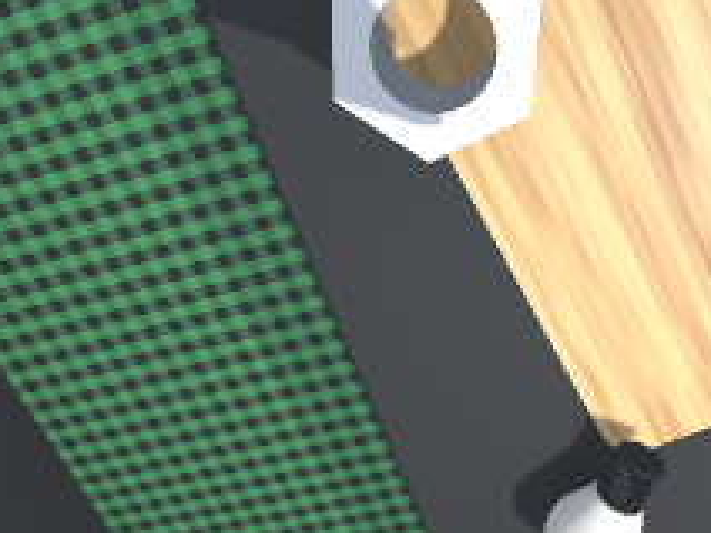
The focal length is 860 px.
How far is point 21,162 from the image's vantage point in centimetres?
116.6

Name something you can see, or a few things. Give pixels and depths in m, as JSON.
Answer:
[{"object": "bulb", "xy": [605, 521], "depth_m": 0.210}, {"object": "nut", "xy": [390, 85], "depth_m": 0.176}]

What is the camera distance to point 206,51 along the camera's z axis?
106.1 cm

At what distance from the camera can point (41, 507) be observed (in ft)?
4.301

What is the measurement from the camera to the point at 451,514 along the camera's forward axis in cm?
24.4

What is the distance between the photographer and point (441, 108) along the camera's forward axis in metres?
0.174

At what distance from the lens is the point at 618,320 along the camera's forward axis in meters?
0.207
